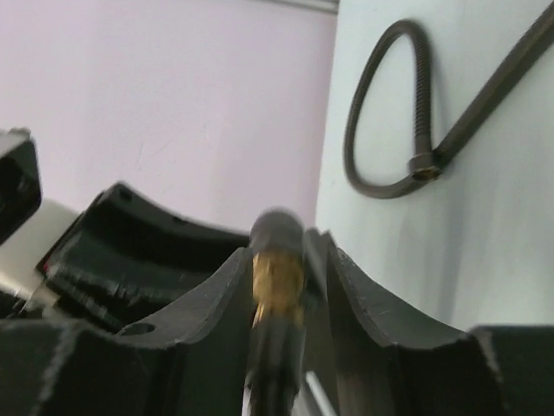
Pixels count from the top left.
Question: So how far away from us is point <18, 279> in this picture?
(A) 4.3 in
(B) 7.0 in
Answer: B

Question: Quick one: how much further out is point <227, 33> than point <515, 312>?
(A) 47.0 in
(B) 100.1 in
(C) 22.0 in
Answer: C

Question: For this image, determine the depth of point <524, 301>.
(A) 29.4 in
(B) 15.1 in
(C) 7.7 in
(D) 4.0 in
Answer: C

